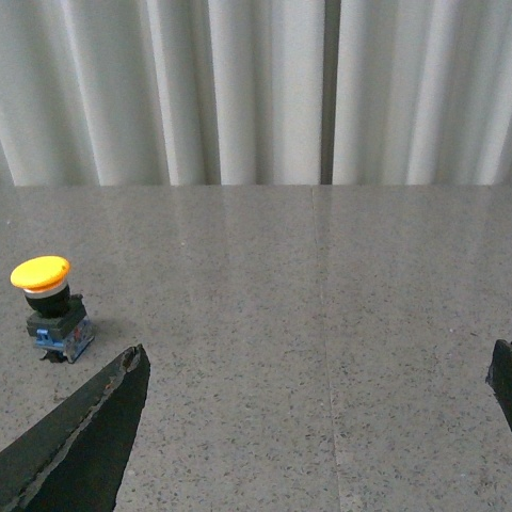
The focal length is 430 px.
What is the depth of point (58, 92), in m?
0.661
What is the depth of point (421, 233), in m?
0.517
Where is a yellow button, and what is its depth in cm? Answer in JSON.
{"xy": [43, 272], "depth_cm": 29.4}
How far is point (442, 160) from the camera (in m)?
0.671
